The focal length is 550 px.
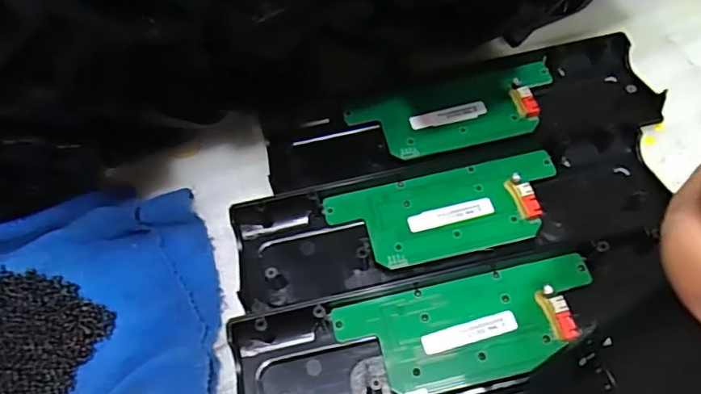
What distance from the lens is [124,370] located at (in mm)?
279

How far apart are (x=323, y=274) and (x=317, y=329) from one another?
0.105 feet

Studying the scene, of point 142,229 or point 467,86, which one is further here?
point 467,86

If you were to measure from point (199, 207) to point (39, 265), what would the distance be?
9.8 cm

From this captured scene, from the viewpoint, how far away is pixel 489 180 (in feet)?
1.08

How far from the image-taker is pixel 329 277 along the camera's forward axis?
313 mm

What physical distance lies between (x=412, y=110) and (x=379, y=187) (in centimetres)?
6.3

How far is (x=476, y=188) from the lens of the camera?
12.88 inches

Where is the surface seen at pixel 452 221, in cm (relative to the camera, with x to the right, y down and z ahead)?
(5.8, 1.4, 31.5)

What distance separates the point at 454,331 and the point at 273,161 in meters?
0.15

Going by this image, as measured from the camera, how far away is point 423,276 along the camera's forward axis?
30.6 centimetres

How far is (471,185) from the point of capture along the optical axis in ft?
1.08

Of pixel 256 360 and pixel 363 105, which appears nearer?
pixel 256 360

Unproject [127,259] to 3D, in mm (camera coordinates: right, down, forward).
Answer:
(-129, 36, 319)

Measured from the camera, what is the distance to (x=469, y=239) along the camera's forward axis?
310 mm

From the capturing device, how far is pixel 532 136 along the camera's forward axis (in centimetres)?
34.3

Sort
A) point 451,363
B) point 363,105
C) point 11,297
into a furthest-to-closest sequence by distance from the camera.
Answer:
point 363,105
point 11,297
point 451,363

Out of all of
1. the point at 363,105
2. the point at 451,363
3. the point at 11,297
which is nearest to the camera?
the point at 451,363

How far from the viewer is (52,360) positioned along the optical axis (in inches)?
11.50

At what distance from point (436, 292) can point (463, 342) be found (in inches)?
1.20

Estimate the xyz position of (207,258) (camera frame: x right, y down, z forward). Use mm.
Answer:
(-84, 36, 323)

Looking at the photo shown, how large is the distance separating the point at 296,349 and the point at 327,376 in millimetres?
22

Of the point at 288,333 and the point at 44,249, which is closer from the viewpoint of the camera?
the point at 288,333
